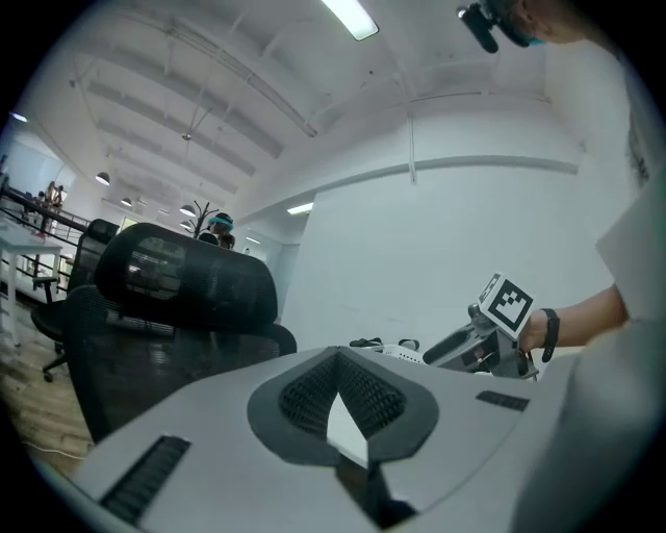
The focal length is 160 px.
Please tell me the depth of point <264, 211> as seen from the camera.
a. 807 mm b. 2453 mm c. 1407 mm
b
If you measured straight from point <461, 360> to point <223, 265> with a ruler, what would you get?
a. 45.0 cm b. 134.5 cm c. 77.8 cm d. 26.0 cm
a
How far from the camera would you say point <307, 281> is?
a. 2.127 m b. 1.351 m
b
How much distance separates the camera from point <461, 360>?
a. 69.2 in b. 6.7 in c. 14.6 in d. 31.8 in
b
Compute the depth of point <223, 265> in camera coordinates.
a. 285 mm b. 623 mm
a
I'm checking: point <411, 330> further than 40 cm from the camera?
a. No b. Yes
b
